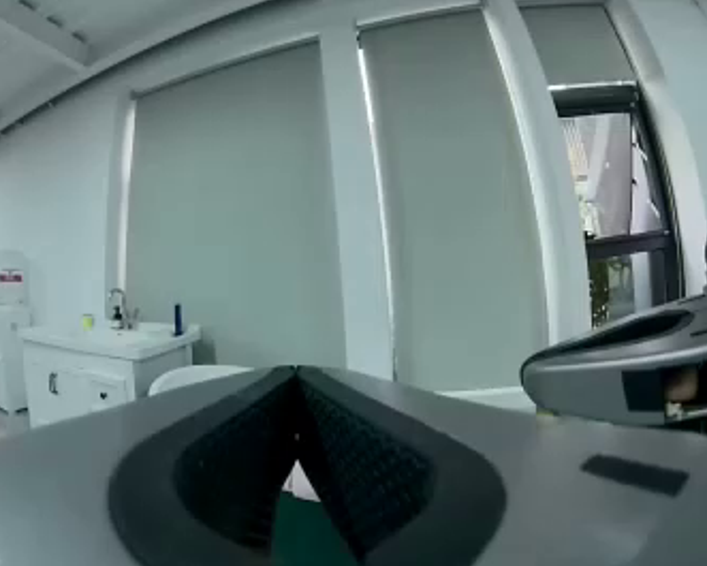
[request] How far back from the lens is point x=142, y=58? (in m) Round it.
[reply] 1.7
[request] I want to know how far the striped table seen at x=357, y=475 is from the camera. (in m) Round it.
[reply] Not in this picture
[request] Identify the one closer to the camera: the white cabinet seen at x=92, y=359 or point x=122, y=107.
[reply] white cabinet seen at x=92, y=359
